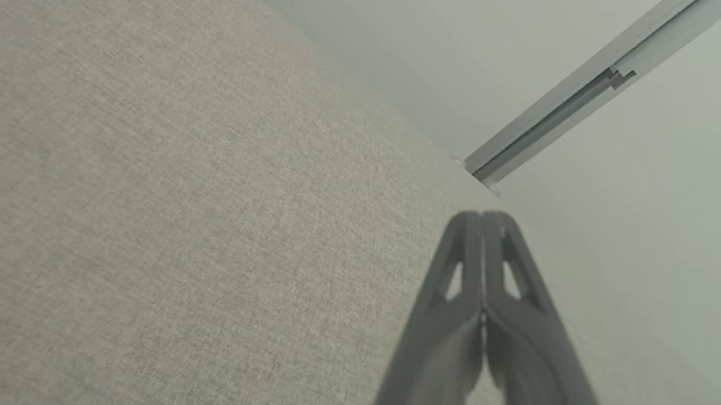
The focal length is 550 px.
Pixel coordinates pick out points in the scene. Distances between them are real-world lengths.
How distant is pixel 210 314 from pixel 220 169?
0.215ft

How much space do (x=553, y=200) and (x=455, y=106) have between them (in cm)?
22.4

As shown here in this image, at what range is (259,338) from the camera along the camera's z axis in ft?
0.698

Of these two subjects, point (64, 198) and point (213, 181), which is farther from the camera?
point (213, 181)

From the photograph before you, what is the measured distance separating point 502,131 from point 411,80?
0.149 m

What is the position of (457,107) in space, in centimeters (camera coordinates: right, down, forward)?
(12.8, -12.7, 73.4)

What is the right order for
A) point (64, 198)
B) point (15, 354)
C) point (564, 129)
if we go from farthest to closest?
point (564, 129) → point (64, 198) → point (15, 354)

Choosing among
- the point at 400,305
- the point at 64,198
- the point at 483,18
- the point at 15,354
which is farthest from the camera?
the point at 483,18

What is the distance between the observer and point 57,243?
0.190m

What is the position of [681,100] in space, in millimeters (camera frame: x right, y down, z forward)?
(438, -137, 683)

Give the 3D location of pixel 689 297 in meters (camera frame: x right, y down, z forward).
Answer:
(0.583, 0.178, 0.909)

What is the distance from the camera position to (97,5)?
0.258m

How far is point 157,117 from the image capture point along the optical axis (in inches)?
9.48

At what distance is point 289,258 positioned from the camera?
24.2 centimetres

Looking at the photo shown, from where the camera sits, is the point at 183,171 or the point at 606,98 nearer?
the point at 183,171

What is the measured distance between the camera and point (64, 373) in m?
0.172

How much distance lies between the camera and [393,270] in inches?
11.06

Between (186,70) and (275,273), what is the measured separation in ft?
0.345

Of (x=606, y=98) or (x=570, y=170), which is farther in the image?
(x=570, y=170)

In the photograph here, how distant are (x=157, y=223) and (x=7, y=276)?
4.8 cm

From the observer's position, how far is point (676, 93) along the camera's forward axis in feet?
2.219

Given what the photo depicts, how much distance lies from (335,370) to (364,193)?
0.103m

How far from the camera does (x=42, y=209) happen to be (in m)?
0.193
